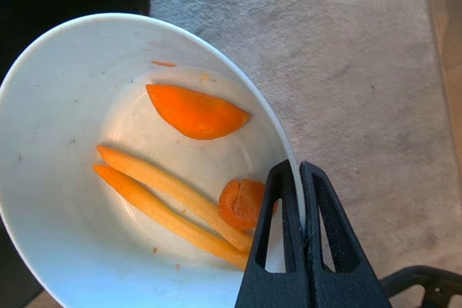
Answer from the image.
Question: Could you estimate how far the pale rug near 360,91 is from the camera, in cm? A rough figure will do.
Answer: Around 72 centimetres.

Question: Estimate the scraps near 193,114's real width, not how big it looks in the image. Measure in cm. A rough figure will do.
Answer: Probably around 2 centimetres.

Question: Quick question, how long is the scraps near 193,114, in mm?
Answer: Roughly 40 millimetres.

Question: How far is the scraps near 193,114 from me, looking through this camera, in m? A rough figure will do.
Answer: Maybe 0.14 metres.

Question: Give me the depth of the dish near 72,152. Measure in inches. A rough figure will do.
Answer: The depth is 6 inches.

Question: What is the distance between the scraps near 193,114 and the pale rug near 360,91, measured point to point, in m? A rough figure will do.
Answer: roughly 0.65 metres

